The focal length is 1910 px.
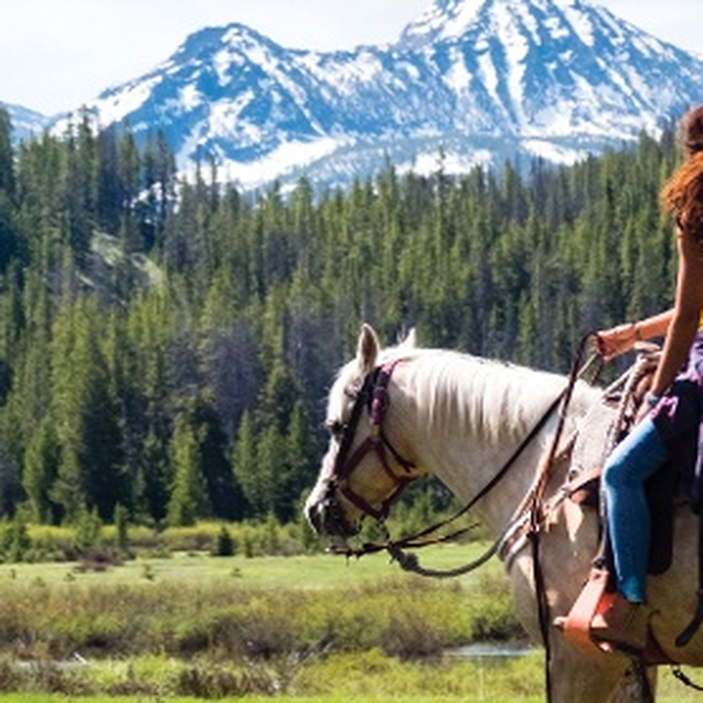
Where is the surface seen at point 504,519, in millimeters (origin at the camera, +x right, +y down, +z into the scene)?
(909, 997, 11421)

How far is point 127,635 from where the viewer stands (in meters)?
59.4

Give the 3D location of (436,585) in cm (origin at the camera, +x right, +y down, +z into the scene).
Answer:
(288, 792, 6531)

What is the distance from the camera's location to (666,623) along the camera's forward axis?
1010 centimetres

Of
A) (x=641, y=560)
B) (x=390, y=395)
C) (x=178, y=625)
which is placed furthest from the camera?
(x=178, y=625)

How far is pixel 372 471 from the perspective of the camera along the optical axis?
1240 centimetres

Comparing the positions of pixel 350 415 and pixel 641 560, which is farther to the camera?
pixel 350 415

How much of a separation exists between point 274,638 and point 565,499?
45.1m

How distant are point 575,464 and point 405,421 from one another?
1.75 m

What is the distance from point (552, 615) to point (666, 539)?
93 centimetres

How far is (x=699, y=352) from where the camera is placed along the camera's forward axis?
1012 cm

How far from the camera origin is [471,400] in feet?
39.1

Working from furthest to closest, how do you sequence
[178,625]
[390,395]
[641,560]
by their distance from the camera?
[178,625]
[390,395]
[641,560]

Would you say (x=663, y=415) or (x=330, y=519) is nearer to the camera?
(x=663, y=415)

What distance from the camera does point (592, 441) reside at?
10.9 meters

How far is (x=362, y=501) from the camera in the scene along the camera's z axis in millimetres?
12531

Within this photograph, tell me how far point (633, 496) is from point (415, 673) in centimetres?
3249

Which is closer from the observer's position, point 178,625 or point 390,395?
point 390,395

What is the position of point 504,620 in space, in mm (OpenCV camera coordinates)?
(4613, 8103, 58076)

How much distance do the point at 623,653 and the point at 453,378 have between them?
244 centimetres

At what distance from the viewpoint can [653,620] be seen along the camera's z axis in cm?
1014

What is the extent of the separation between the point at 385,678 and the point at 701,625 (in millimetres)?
31098

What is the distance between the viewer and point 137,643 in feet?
190
